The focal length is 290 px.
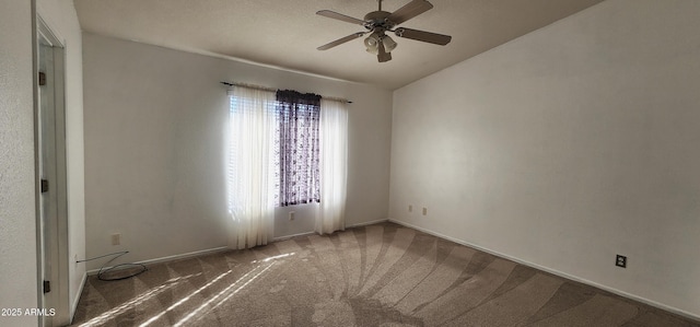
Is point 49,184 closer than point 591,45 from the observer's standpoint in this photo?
Yes

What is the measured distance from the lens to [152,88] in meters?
3.04

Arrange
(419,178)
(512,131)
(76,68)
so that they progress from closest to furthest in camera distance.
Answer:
(76,68) → (512,131) → (419,178)

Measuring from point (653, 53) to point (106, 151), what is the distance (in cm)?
522

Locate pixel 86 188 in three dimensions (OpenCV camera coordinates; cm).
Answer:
(-254, 24, 278)

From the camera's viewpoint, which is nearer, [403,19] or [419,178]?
[403,19]

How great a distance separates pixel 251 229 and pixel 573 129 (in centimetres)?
388

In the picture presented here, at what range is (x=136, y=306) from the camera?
2.35m

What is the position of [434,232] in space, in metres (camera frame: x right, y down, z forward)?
(1.31, 1.07, 4.44)

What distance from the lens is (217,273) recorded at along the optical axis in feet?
9.77

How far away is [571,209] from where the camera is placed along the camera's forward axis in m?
3.07

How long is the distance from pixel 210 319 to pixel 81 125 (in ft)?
6.92

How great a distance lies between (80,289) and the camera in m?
2.48

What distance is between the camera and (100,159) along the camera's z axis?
2.82 meters

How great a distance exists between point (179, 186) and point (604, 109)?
453 centimetres

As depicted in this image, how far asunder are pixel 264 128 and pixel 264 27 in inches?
48.6

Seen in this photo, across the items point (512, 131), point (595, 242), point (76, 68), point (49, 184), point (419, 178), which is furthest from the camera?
point (419, 178)

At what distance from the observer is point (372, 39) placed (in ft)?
7.66

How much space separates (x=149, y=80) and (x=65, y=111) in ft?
3.60

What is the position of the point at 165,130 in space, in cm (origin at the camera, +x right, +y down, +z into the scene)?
(-201, -36, 312)

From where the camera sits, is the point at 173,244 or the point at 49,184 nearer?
the point at 49,184

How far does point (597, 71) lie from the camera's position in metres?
2.88

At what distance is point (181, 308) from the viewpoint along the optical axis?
2338mm
